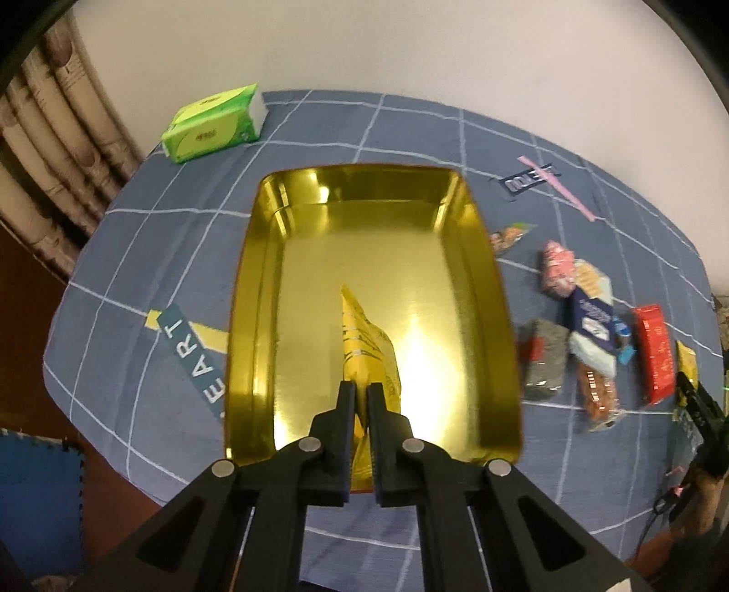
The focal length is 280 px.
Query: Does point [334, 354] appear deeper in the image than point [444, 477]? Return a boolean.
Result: True
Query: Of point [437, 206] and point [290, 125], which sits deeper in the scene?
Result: Point [290, 125]
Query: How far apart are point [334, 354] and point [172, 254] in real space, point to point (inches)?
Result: 7.9 inches
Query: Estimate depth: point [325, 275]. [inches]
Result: 8.9 inches
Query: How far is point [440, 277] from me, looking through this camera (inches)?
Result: 8.9 inches
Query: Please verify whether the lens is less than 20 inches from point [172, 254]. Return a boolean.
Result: True
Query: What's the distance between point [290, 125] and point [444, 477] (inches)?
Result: 16.3 inches
